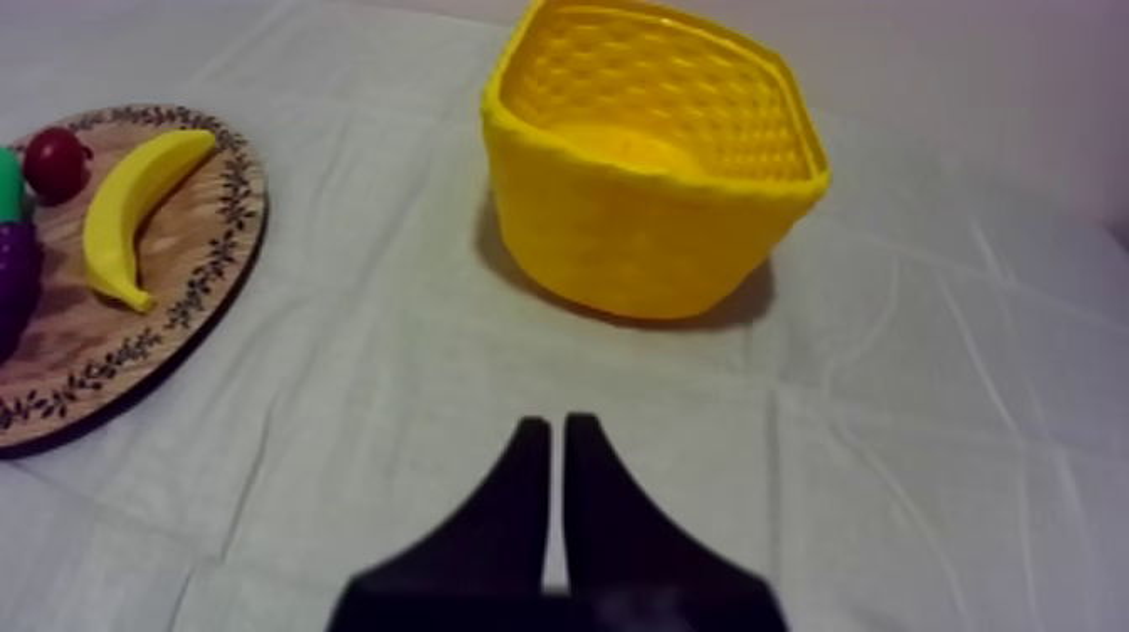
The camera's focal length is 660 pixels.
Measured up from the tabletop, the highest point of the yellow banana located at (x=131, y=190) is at 4 cm.
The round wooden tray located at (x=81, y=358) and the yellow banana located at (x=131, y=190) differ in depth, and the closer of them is the round wooden tray.
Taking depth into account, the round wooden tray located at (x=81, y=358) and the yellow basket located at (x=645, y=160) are 39 cm apart.
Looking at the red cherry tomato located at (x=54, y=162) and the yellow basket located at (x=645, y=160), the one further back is the yellow basket.
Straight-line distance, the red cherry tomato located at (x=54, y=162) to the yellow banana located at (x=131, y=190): 9 cm.
